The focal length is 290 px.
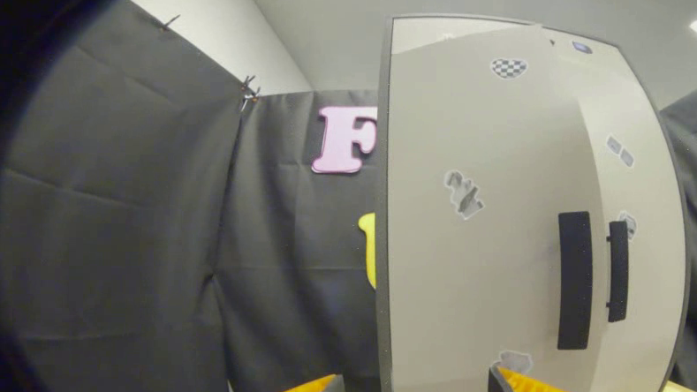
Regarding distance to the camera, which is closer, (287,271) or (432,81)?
(432,81)

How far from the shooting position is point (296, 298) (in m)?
0.848

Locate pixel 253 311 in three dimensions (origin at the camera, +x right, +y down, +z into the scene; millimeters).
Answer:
(-330, 408, 823)

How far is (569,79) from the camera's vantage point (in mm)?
341

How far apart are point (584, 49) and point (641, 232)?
0.445 meters

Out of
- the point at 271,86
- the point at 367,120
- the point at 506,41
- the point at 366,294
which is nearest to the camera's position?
the point at 506,41

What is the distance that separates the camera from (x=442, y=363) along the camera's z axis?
0.294 meters

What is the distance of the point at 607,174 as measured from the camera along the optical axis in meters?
0.283

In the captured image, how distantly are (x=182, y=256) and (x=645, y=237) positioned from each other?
3.622 feet

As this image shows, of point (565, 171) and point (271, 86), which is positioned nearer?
point (565, 171)

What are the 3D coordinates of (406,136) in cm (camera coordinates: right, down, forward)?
(8.0, -9.9, 39.3)

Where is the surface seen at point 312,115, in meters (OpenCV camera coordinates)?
(-0.162, -0.383, 1.138)

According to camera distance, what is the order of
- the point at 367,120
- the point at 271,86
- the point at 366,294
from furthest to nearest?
the point at 271,86
the point at 367,120
the point at 366,294

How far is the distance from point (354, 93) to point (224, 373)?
4.334ft

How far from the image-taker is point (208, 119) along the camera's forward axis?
980mm

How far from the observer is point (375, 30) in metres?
1.921

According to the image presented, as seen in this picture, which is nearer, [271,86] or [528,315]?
[528,315]

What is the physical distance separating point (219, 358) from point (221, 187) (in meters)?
0.673

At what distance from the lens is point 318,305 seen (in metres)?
0.838

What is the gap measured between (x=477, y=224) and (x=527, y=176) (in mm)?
106

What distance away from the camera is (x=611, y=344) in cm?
21.0

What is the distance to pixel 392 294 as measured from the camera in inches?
13.49

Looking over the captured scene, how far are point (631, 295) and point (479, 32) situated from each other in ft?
1.928
